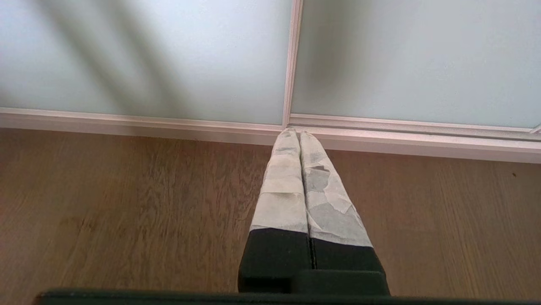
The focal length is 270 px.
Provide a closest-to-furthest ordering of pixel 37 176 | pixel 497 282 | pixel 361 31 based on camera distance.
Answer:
pixel 361 31 → pixel 497 282 → pixel 37 176

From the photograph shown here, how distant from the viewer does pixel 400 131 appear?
737 mm

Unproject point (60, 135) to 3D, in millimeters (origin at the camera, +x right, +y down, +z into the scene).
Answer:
(-641, -56, 812)

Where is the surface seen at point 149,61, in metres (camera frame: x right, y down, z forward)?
(-0.257, -0.193, 0.565)

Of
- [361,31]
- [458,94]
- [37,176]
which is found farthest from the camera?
[37,176]

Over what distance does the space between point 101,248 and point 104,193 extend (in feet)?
0.487

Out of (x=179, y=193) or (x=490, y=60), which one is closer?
(x=490, y=60)

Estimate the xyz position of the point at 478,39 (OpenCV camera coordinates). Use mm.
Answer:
(361, -199, 468)

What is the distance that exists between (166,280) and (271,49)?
1.906 feet

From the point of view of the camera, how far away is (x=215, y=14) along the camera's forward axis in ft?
1.537

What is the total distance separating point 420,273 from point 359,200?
0.754 ft

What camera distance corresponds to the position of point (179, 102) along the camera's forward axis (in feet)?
2.254

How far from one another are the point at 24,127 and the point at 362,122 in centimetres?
99.1

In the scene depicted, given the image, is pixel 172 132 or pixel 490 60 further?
pixel 172 132

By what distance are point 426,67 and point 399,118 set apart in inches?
6.94

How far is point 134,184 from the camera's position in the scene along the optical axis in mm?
753

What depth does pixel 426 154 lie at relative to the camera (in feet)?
2.681

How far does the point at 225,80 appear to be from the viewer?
608mm

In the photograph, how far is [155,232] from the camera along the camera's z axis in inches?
27.51

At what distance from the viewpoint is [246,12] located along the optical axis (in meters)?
0.466

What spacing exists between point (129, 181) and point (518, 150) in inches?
44.62

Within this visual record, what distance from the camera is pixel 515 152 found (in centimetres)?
79.8

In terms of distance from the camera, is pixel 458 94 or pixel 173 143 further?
pixel 173 143
